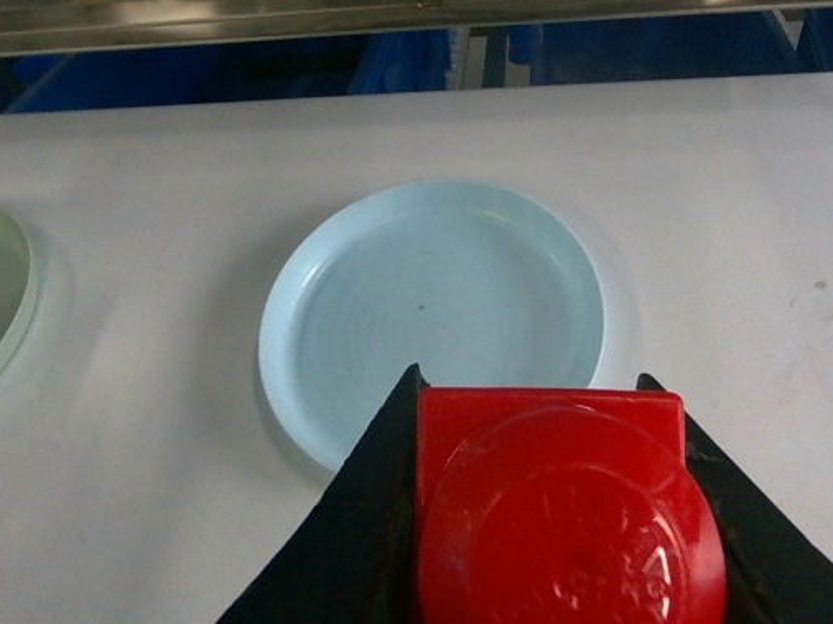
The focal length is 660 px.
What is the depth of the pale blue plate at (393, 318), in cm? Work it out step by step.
Physical size: about 18.1 cm
Endpoints: (260, 364), (587, 253)
Size in pixels = sqrt((587 - 260)^2 + (364 - 253)^2) = 345 px
Depth = focal length * physical size / size in pixels = 660 * 18.1 / 345 = 34.6 cm
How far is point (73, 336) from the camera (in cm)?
37.9
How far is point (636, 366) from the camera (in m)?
0.33
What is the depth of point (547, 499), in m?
0.06
